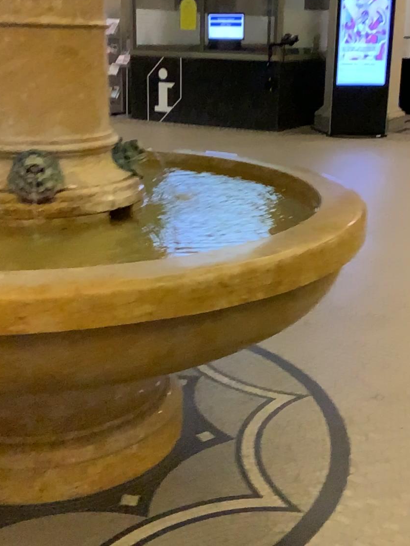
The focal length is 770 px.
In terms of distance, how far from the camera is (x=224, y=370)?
9.65ft

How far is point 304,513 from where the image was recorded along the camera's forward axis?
210cm

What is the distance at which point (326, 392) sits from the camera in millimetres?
2801

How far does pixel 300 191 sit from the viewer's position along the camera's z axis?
254 centimetres

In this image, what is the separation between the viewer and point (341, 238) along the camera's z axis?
1.81 meters

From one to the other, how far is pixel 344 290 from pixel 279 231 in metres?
2.11

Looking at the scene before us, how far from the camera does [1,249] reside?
2.06 meters

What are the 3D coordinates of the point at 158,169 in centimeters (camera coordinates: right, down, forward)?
(-15, -34, 254)

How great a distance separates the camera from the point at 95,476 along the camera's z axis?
2.19 meters

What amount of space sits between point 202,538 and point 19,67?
131 centimetres

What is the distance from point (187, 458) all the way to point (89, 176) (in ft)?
2.95

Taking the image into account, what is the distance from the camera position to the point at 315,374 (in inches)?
116

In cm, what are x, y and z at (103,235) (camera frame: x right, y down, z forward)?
(-28, -11, 216)

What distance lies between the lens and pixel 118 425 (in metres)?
2.27

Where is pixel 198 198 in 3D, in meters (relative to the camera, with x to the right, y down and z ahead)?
(-0.02, -0.23, 2.43)

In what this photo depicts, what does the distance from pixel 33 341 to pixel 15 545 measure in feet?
2.41
